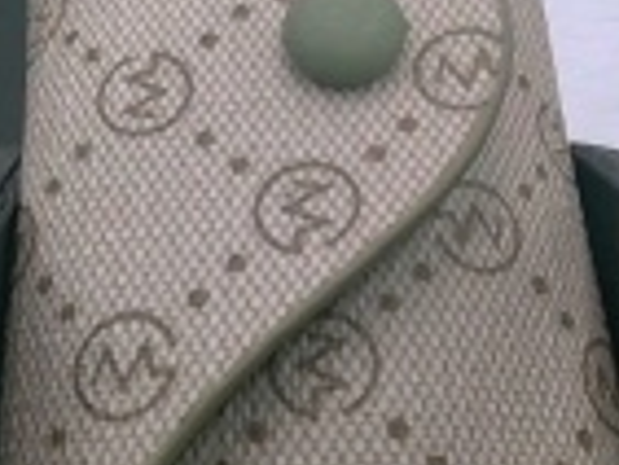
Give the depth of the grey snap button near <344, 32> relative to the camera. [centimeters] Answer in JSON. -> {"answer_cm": 7.4}
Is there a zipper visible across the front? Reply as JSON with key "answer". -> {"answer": "no"}
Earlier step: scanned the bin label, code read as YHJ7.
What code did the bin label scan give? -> The bin label code was YHJ7.
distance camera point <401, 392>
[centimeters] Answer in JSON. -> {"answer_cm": 7.2}
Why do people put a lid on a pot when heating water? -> The lid traps heat, so the water boils sooner.
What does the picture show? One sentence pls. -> It's a close-up of a beige patterned pouch-like item with a flap closed by a round snap.
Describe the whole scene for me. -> A beige textured item with a repeating circled-letter print fills most of the view. A flap with a curved green edge crosses it, with a round green snap near the top. Dark shapes show at the left and right edges, and there's a pale patch at the upper right.
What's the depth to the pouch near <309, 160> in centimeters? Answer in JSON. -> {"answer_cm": 7.3}
